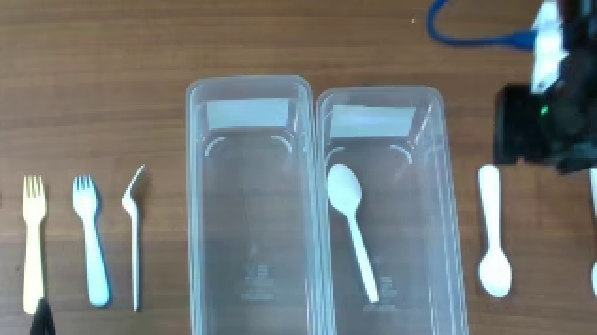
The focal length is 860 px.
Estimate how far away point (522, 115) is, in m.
0.77
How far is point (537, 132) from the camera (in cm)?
75.6
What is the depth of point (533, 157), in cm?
76.9
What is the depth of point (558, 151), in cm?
76.1
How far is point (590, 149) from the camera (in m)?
0.77
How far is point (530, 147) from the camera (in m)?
0.77
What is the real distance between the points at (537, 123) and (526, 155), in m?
0.03
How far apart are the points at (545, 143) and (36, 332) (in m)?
0.47
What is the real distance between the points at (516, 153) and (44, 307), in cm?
43.8
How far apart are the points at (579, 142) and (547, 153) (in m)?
0.05
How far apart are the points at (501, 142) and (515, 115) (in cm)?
2.6
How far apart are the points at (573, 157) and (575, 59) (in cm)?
16.5
